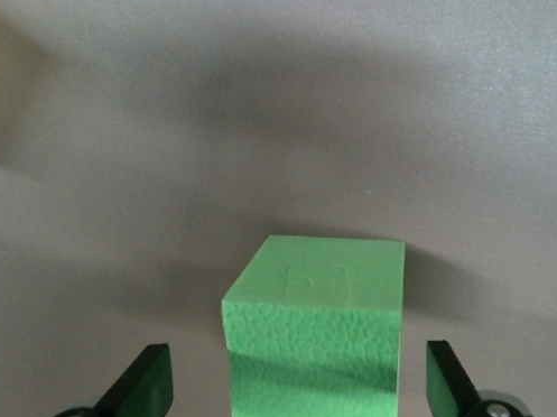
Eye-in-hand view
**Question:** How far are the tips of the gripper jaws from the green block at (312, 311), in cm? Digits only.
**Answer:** 3.9

